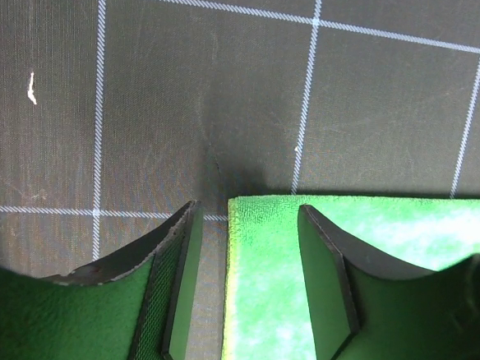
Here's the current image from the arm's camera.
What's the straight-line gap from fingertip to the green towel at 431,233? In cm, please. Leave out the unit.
12.4
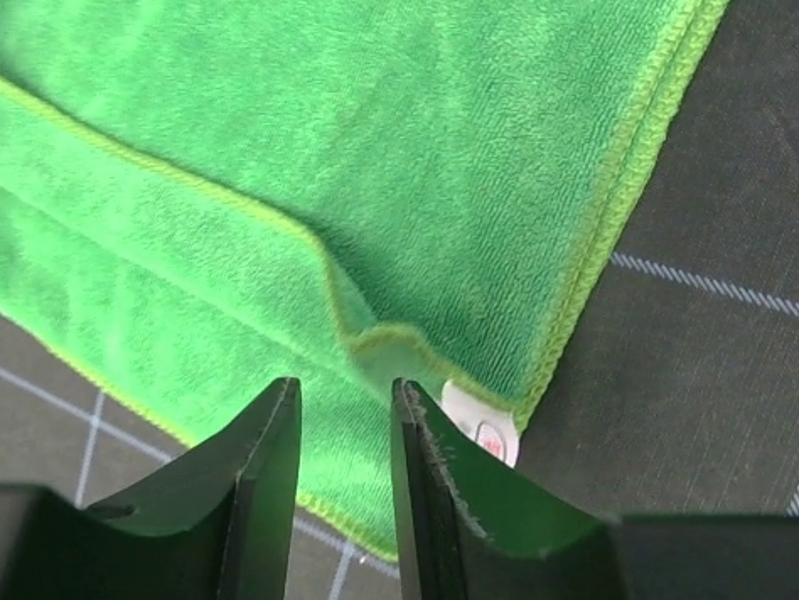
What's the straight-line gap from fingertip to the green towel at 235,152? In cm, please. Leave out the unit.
9.8
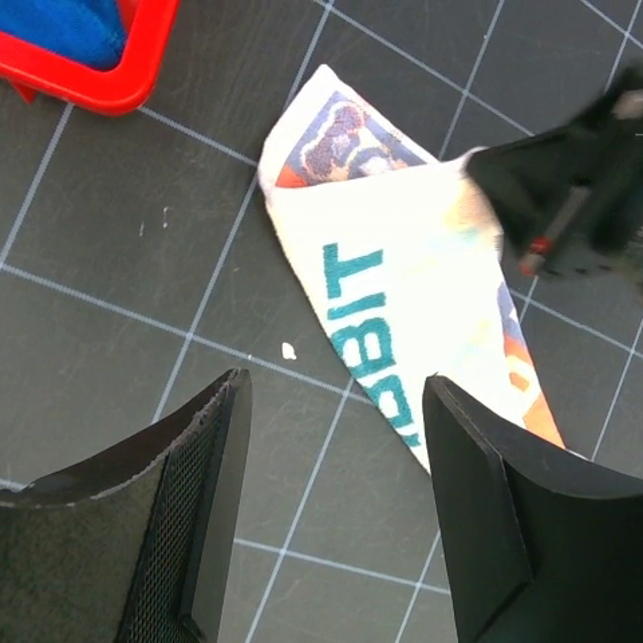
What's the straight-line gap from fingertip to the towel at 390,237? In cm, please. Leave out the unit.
19.4
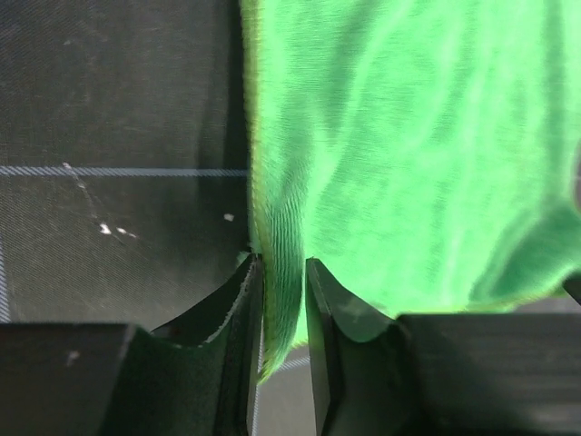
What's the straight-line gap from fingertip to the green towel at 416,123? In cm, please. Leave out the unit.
10.2
